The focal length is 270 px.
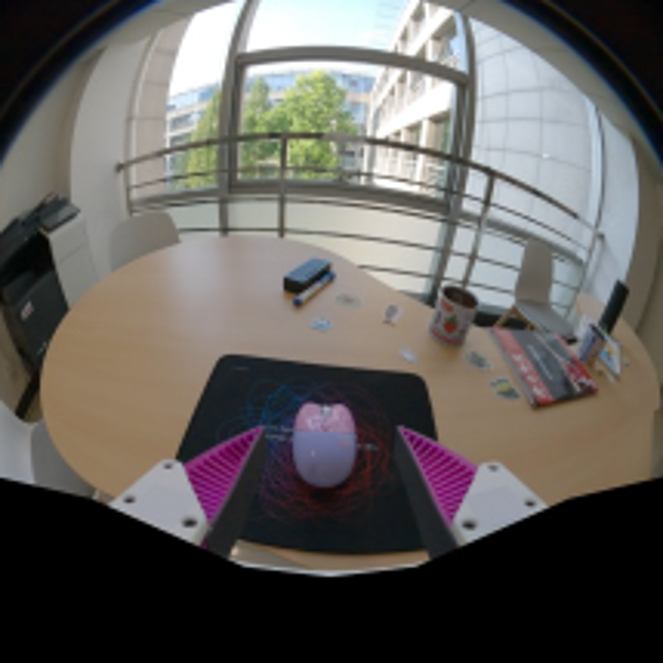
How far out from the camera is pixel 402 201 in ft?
5.103

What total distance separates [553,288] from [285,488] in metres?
2.483

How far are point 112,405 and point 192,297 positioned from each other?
29.1 cm

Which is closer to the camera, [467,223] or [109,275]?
[109,275]

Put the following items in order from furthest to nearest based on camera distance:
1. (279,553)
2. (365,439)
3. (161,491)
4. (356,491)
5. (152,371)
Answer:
(152,371), (365,439), (356,491), (279,553), (161,491)

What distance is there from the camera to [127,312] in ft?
1.466

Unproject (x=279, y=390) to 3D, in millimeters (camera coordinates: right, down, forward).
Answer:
(-68, 76, 342)

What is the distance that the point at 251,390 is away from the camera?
0.337m

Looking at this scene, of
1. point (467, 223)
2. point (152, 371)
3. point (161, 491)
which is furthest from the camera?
point (467, 223)

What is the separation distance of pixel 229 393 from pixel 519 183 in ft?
6.548

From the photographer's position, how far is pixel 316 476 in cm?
23.1

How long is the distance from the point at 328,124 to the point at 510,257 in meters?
1.556

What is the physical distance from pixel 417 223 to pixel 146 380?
1.737 m

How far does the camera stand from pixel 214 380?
34.1cm

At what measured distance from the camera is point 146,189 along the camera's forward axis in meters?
1.504

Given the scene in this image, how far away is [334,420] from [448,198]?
1.734m

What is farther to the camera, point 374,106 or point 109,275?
point 374,106

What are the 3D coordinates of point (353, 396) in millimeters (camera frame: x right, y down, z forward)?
(28, 84, 345)

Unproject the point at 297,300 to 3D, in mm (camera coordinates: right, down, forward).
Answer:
(-63, -57, 498)

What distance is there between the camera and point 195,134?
1.286 metres

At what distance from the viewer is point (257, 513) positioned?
0.212m

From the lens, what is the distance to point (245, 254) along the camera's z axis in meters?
0.691

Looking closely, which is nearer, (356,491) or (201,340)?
(356,491)
